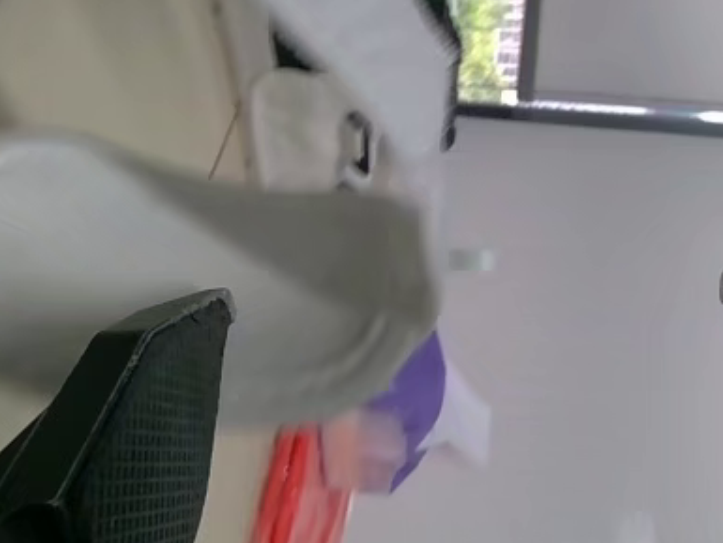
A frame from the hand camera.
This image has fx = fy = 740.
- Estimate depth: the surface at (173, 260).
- 11.3cm
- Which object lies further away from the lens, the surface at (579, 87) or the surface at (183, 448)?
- the surface at (579, 87)
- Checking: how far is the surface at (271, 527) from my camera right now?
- 44.6cm
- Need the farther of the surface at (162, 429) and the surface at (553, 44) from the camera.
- the surface at (553, 44)
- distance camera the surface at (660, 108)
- 100.7cm
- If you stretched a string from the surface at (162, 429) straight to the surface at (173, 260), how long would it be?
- 3.9cm
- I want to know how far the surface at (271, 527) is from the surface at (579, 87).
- 82.6cm
